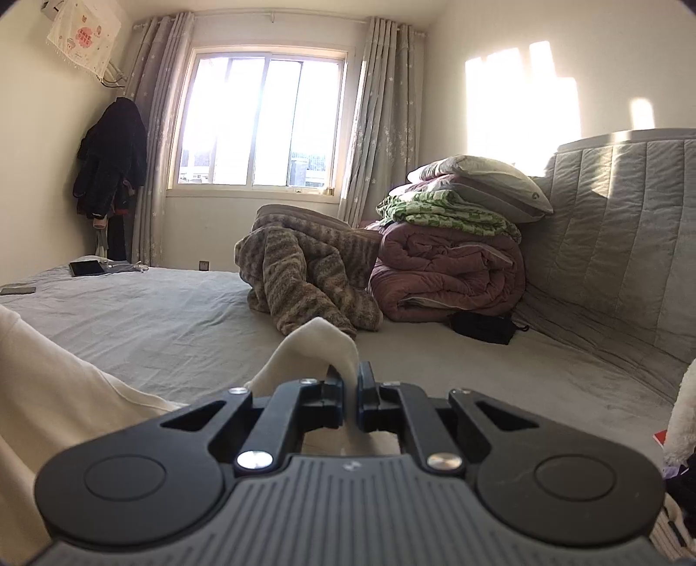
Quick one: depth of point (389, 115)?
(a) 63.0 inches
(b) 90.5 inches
b
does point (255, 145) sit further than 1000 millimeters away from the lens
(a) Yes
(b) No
a
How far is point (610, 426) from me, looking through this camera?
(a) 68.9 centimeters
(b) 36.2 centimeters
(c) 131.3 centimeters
b
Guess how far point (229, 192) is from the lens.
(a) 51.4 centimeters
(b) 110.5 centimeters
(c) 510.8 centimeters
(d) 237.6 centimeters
d
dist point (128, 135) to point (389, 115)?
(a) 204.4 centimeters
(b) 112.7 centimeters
a
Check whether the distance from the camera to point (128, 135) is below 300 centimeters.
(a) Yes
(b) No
a
